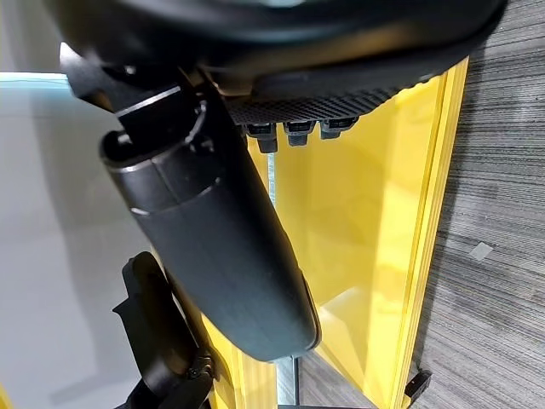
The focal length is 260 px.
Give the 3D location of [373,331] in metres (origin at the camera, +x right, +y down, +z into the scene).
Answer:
(0.259, 0.286, 0.627)

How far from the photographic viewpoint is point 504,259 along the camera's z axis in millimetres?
551

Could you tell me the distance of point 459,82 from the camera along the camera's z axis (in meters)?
0.411

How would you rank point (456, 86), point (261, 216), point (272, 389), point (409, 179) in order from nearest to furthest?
point (261, 216), point (272, 389), point (456, 86), point (409, 179)

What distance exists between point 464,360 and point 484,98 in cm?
64.1

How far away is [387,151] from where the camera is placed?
51.1cm

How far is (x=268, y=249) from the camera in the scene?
0.237 feet

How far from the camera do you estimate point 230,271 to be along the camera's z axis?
6.9 cm

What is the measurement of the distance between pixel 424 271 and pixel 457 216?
19.6cm

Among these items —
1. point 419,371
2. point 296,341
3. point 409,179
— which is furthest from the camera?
point 419,371

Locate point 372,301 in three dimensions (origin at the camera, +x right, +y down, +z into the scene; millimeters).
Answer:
(250, 208, 610)

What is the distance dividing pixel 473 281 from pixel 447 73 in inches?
18.97

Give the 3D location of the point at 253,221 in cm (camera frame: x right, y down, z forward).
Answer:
(-0.4, 0.2, 6.6)

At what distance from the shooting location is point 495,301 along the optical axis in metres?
0.580

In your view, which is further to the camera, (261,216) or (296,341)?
(296,341)

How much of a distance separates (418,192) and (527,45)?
0.349 meters

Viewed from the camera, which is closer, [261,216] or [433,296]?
[261,216]

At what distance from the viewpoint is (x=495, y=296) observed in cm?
57.8

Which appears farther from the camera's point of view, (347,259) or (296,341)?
(347,259)

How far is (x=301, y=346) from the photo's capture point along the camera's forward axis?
0.098 meters

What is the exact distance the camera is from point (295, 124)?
0.141 metres

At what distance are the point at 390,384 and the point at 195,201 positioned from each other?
0.769 meters

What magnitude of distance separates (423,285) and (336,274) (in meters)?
0.210
